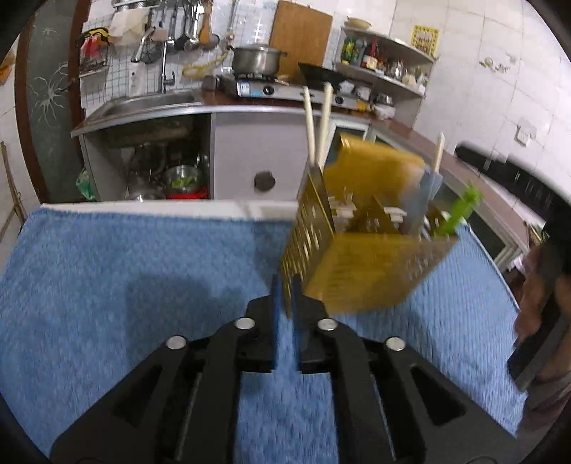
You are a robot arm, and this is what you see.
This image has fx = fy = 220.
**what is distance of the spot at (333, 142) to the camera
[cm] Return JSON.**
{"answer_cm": 114.6}

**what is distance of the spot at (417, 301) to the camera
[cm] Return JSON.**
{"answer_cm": 26.3}

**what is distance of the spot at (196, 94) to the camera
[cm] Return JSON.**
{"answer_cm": 90.7}

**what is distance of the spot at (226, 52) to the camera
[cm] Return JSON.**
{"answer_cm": 97.1}

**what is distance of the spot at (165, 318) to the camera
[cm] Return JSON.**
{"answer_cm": 18.6}

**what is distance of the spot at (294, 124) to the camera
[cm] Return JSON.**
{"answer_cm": 102.6}

